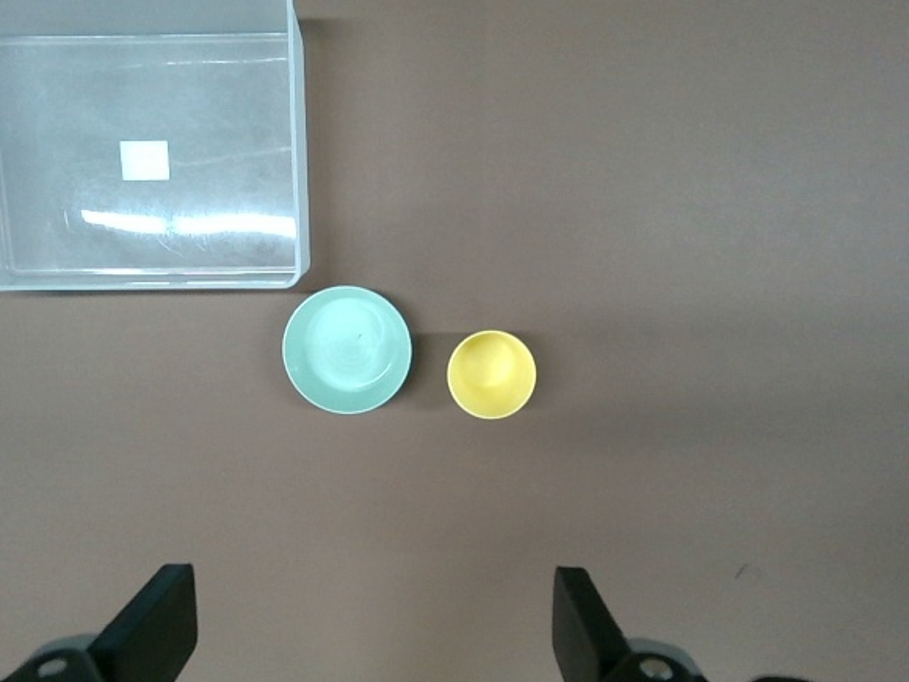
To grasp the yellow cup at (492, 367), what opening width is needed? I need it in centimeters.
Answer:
7.7
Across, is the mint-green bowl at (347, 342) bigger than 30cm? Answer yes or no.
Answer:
no
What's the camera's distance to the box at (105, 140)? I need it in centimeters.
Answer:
57.3
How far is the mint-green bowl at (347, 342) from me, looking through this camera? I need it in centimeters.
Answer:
60.6
